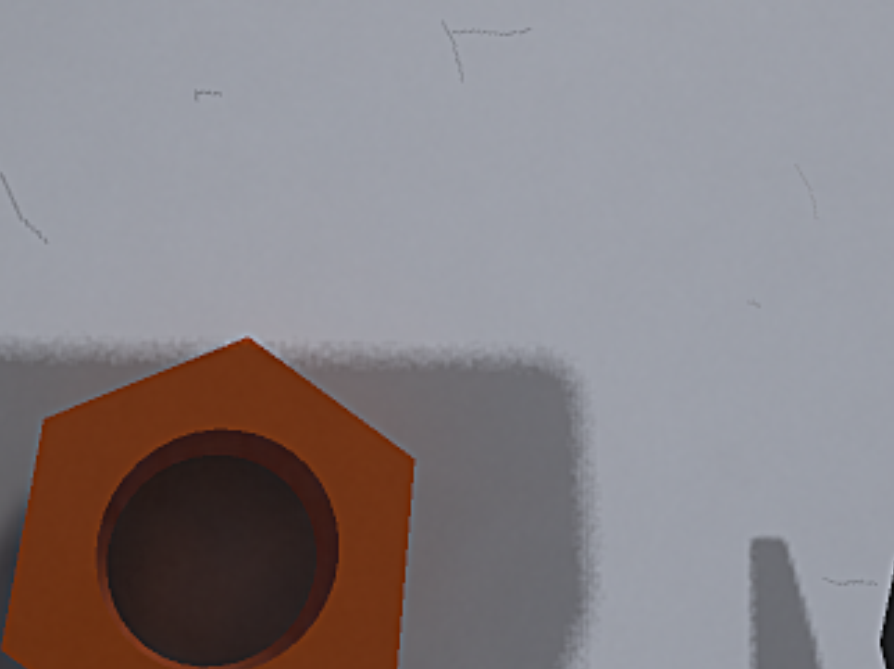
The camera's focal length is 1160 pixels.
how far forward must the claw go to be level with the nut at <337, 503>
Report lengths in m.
0.011 metres forward.

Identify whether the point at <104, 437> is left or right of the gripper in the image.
Left.

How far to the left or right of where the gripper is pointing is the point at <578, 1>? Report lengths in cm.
Roughly 2.7 centimetres to the right for the point at <578, 1>.

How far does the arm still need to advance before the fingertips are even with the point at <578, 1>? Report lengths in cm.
Around 6.9 centimetres forward.

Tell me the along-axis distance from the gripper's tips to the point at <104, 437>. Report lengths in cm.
Looks like 1.1 centimetres.

